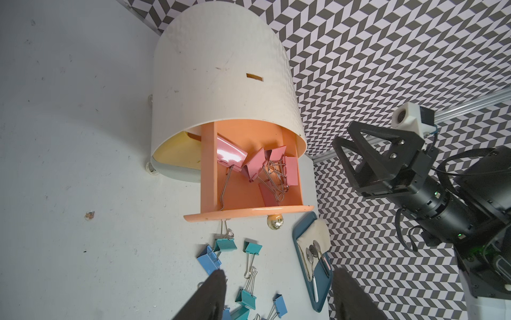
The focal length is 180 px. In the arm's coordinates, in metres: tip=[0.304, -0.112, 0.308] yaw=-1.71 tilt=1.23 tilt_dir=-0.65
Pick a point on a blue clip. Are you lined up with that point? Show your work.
Blue clip: pixel (208, 259)
Spot straight below the gripper: (102, 275)
Offset right in the picture: about 0.153 m
Offset up in the picture: about 0.026 m
Picture right, in the arm's axes = (cos(yaw), sin(yaw)) = (cos(-1.71), sin(-1.71)) = (-0.139, -0.990)
Picture up, in the arm's axes = (-sin(yaw), cos(yaw)) = (0.990, -0.139)
Move = offset right * picture right + offset up * picture up = 0.153 * (-0.139, -0.990) + 0.026 * (0.990, -0.139) = (0.004, -0.155) m
Target = tip + move = (0.304, -0.112) + (0.004, -0.155) = (0.308, -0.267) m
Distance to move = sqrt(0.004^2 + (-0.155)^2) = 0.155 m
Lined up (within 0.02 m)? 0.155 >= 0.02, so no
